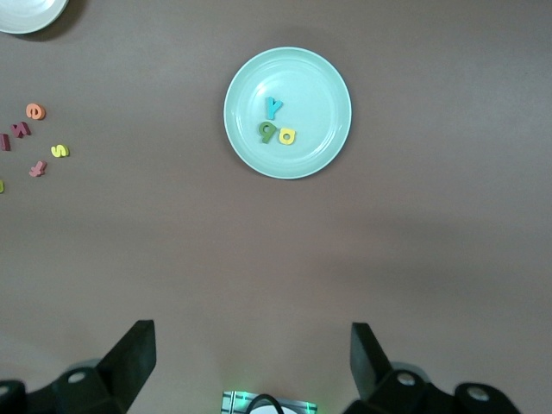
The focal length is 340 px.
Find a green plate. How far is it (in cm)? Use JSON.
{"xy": [319, 95], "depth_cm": 52.6}
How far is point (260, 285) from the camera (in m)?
0.62
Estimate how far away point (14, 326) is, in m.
0.67
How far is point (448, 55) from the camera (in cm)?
51.0
